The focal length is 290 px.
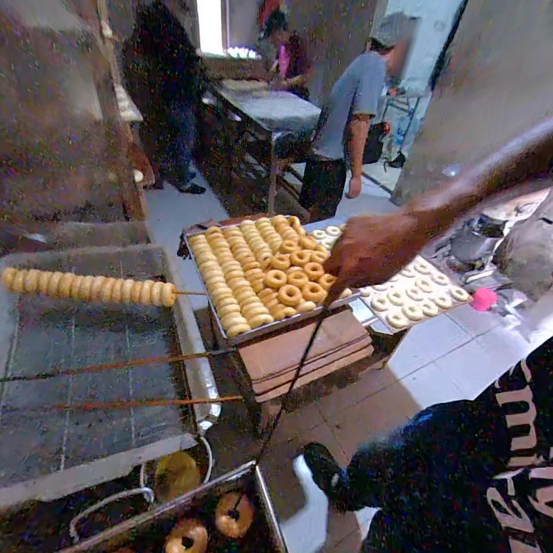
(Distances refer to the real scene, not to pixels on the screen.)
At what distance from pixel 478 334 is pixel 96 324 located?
220.2 centimetres

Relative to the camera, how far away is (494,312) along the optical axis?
2102 millimetres

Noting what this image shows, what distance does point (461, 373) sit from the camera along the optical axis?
75.24 inches

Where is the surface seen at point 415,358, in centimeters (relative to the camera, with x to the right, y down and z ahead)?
(90.7, 53.4, 188.0)

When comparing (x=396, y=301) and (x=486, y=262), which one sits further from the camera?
(x=486, y=262)

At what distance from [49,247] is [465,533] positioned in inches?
49.59

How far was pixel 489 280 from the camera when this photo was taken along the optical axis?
7.192ft

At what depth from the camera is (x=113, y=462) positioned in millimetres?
616

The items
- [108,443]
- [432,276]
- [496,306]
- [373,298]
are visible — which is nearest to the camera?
[108,443]

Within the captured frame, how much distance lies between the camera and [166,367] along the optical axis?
747mm

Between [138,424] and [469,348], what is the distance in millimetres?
2047

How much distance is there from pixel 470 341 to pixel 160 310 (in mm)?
1994

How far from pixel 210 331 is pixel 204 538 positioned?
0.43 metres

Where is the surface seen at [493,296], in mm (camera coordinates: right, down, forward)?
(1616, 151, 2141)

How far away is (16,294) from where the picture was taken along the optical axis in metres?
0.72

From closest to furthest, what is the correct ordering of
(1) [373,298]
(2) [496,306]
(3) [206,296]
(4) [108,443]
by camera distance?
1. (4) [108,443]
2. (3) [206,296]
3. (1) [373,298]
4. (2) [496,306]

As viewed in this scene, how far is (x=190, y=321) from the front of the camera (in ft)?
2.64

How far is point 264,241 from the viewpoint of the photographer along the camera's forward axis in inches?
43.94

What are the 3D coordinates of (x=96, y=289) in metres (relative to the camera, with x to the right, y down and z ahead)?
(-0.488, 0.036, 0.780)

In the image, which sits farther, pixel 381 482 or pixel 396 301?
pixel 396 301

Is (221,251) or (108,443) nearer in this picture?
(108,443)

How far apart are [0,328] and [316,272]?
85.1cm

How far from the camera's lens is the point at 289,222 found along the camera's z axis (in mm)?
1238
